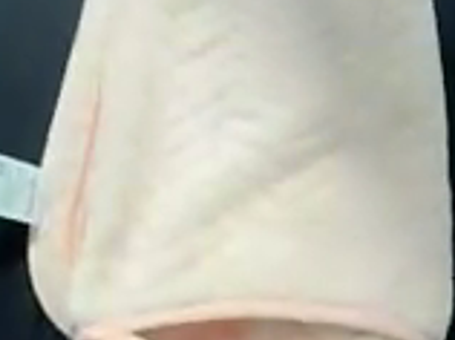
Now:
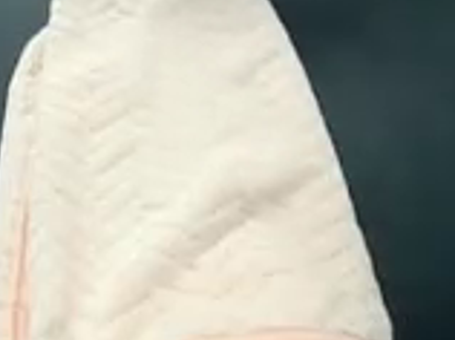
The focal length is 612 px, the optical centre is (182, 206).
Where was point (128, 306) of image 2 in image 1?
[189, 242]
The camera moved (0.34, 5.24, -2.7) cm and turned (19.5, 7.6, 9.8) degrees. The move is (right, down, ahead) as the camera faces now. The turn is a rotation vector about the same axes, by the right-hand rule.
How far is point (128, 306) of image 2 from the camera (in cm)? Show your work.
Same point in image 1: (189, 242)
Lens distortion: small
Corrected for the turn = (189, 242) rotated by (-19.5, -7.6, -9.8) degrees = (130, 470)
Shift in y = 470 − 306 = 164 px
Pixels from centre = 470 − 206 = 264 px
Depth = (focal length × move down − pixels from centre × move ahead) / shift = (612 × 5.24 − 264 × (-2.7)) / 164 = (3206.88 − (-712.8)) / 164 = 3919.68 / 164 = 23.9 cm
